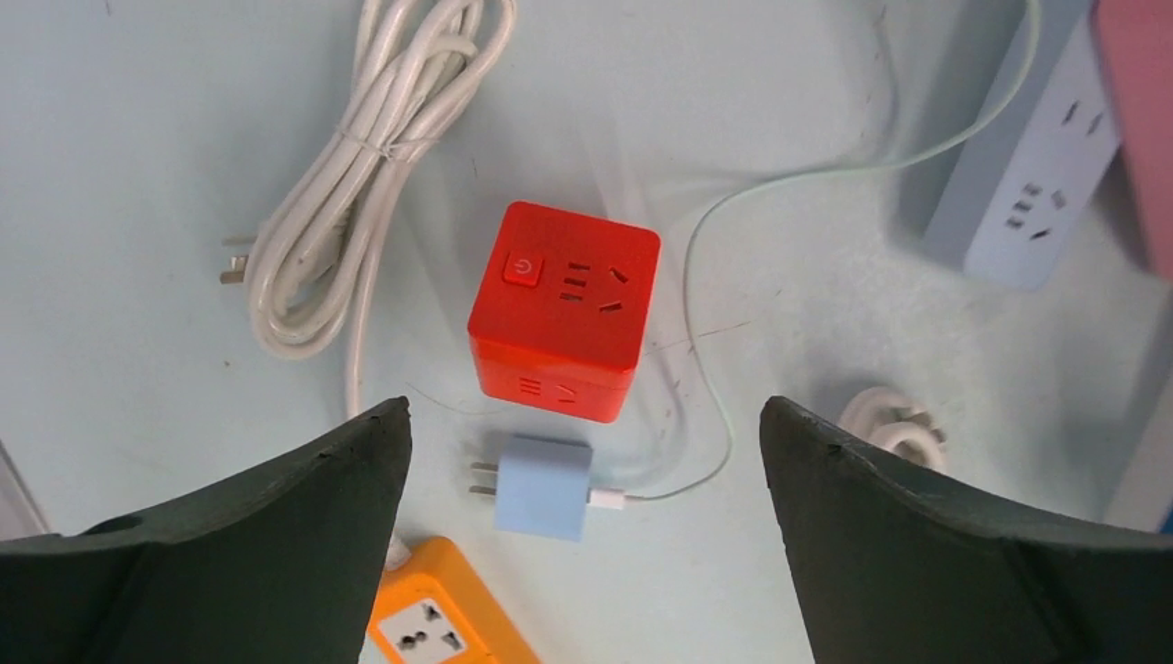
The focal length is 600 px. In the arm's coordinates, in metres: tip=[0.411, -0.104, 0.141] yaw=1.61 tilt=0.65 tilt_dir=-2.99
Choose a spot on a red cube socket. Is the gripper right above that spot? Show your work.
Red cube socket: at (565, 311)
Where the gripper would land: (600, 352)
Gap right in the picture ≈ -0.013 m
Gap up in the picture ≈ 0.013 m
Picture right, in the arm's axes = (cos(yaw), sin(yaw)) = (cos(1.61), sin(1.61)) = (-0.039, 0.999)
Picture up, in the arm's axes = (-sin(yaw), cos(yaw)) = (-0.999, -0.039)
Move = gap right × picture right + gap up × picture up = -0.013 × (-0.039, 0.999) + 0.013 × (-0.999, -0.039) = (-0.012, -0.013) m
Target = tip + move = (0.411, -0.104) + (-0.012, -0.013) = (0.399, -0.117) m
Distance to move = √((-0.012)² + (-0.013)²) = 0.018 m
Lined up (within 0.02 m)? 0.018 < 0.02, so yes
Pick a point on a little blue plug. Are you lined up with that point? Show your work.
Little blue plug: at (544, 487)
Where the gripper would land: (600, 352)
Gap right in the picture ≈ -0.030 m
Gap up in the picture ≈ -0.078 m
Picture right, in the arm's axes = (cos(yaw), sin(yaw)) = (cos(1.61), sin(1.61)) = (-0.039, 0.999)
Picture up, in the arm's axes = (-sin(yaw), cos(yaw)) = (-0.999, -0.039)
Move = gap right × picture right + gap up × picture up = -0.030 × (-0.039, 0.999) + (-0.078) × (-0.999, -0.039) = (0.079, -0.027) m
Target = tip + move = (0.411, -0.104) + (0.079, -0.027) = (0.490, -0.131) m
Distance to move = √(0.079² + (-0.027)²) = 0.083 m
Lined up (within 0.02 m)? 0.083 ≥ 0.02, so no
